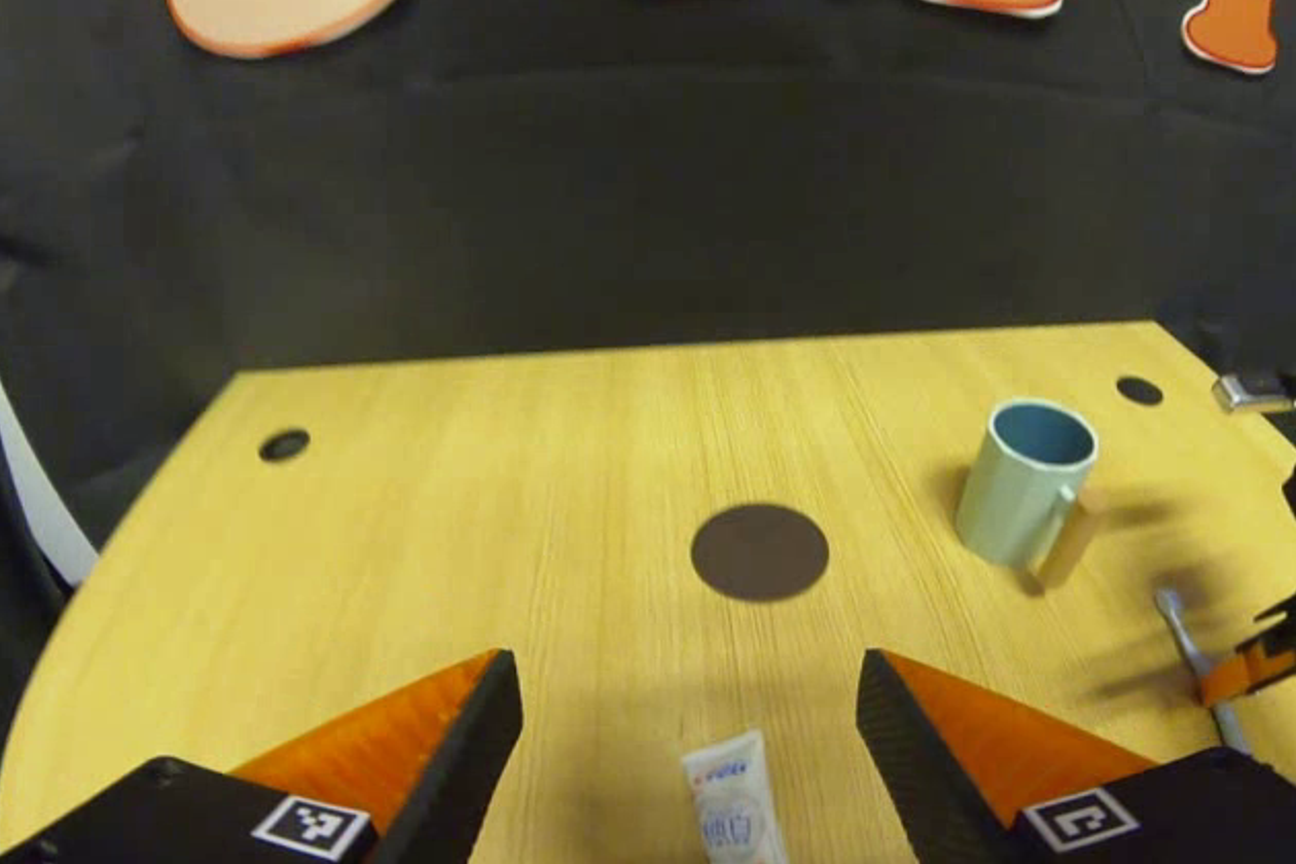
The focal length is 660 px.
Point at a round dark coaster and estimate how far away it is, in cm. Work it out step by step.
Position in the image: (760, 552)
Edges: (692, 552), (828, 552)
Apparent size = 828 - 692 = 136 px
True size ≈ 9.1 cm
Depth = focal length * true size / apparent size = 660 * 9.1 / 136 = 44.2 cm
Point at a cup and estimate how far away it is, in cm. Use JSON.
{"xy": [1025, 484], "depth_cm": 35.8}
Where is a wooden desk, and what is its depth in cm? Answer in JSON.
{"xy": [478, 527], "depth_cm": 44.3}
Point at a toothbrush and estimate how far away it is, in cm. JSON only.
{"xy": [1198, 663], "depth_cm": 27.8}
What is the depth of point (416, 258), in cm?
54.0
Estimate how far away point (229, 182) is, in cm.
47.2
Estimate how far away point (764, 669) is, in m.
0.342
